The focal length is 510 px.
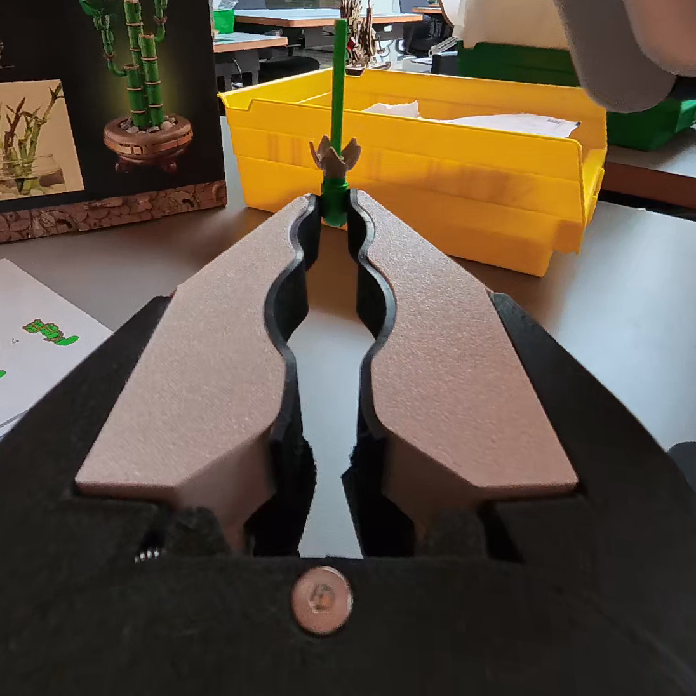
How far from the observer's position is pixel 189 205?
0.432 m

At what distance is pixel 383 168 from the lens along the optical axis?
361mm

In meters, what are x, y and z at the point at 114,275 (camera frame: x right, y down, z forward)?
(-0.164, -0.054, 0.350)

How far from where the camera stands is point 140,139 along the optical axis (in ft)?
1.251

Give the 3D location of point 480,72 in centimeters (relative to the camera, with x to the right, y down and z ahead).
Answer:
(18.0, -38.0, 64.1)

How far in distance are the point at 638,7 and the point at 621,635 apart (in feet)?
0.343

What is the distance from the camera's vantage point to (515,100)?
46.4 cm

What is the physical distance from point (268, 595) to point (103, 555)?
2.1 centimetres

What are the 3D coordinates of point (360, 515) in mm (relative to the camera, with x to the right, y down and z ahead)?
(4, 59, 211)

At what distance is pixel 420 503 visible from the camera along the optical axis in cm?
7.6

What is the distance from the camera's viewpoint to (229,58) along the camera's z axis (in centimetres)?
193.0

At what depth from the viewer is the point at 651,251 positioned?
40.2cm

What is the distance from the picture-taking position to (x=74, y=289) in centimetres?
33.3

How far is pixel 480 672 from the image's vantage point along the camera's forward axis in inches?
2.08
